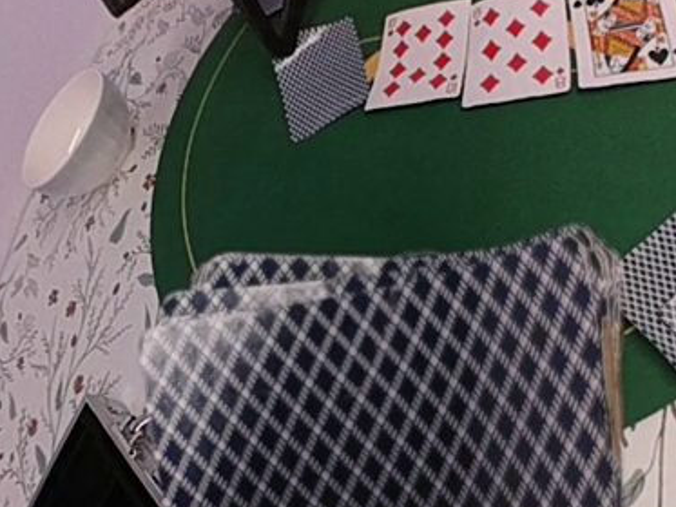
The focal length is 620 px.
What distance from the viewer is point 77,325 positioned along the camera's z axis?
47.5 cm

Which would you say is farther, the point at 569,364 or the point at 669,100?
the point at 669,100

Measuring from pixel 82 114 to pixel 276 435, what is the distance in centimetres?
53.7

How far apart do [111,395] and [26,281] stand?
21.6 cm

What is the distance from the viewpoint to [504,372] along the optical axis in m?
0.063

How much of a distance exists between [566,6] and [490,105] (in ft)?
0.263

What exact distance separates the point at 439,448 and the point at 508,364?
0.038 feet

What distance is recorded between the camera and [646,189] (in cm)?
25.9

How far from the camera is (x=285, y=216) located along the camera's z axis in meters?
0.379

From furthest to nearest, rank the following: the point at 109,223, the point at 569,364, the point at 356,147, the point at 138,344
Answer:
the point at 109,223 > the point at 138,344 > the point at 356,147 > the point at 569,364

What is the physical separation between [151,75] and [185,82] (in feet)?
0.227

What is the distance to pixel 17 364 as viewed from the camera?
51.6 cm

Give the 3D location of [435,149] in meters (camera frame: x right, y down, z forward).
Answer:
(0.053, -0.058, 0.335)

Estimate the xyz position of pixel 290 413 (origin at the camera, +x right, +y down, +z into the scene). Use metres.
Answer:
(-0.005, 0.018, 0.067)

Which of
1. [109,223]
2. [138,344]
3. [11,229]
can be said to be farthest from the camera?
[11,229]

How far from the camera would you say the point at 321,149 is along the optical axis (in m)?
0.385

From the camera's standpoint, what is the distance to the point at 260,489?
0.067 meters

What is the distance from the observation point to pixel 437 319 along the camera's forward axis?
0.066m

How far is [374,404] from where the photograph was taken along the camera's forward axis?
0.215 feet

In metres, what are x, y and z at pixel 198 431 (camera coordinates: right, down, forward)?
(-0.017, 0.021, 0.069)

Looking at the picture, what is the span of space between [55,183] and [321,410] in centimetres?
47.1
